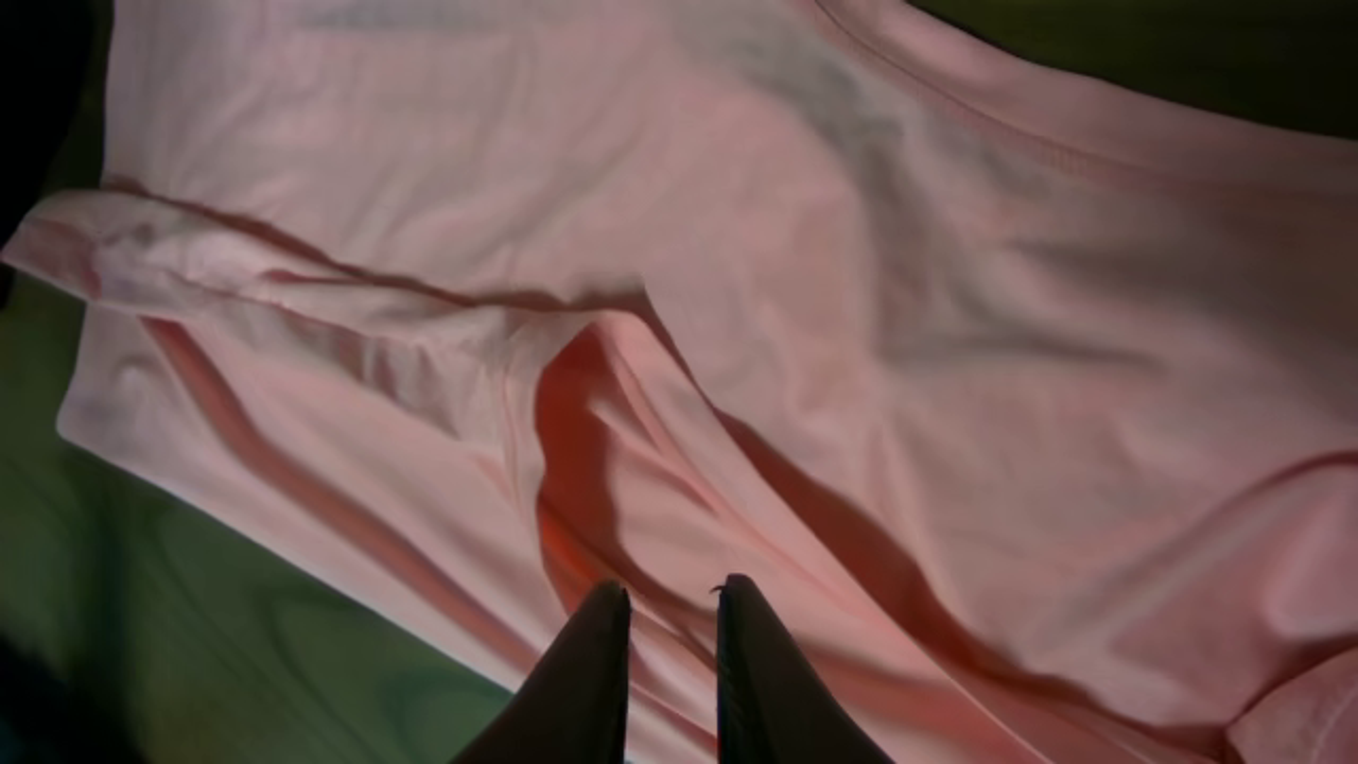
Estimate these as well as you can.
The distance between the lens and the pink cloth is 178 millimetres.
